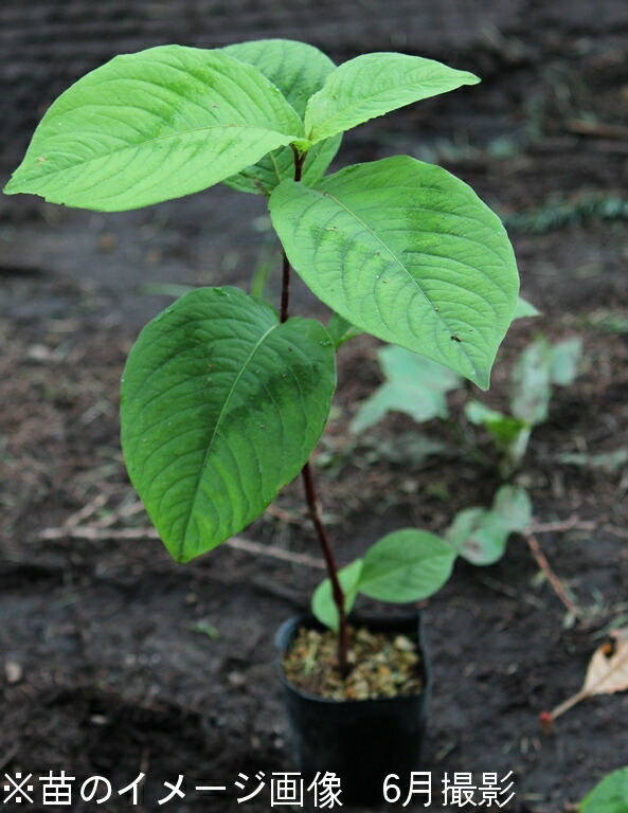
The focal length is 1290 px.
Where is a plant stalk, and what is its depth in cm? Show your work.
Pixel: (309, 486)
Edges: (292, 147), (343, 676)
Span in pixels = √((343 − 292)² + (676 − 147)²) = 531 px
Physical span ≈ 30.1 cm
Depth = focal length × physical span / span in pixels = 1290 × 30.1 / 531 = 73.1 cm
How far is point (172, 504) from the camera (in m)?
0.618
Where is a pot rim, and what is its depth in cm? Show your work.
Pixel: (363, 621)
Edges: (277, 649), (428, 655)
Span in pixels = √((428 − 277)² + (655 − 649)²) = 151 px
Physical span ≈ 9.6 cm
Depth = focal length × physical span / span in pixels = 1290 × 9.6 / 151 = 82.0 cm
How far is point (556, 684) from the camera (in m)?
0.861
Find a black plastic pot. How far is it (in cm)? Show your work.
Pixel: (357, 723)
Edges: (351, 619), (370, 804)
Span in pixels = √((370 − 351)² + (804 − 619)²) = 186 px
Physical span ≈ 11.2 cm
Depth = focal length × physical span / span in pixels = 1290 × 11.2 / 186 = 77.7 cm
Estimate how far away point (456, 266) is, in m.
0.572
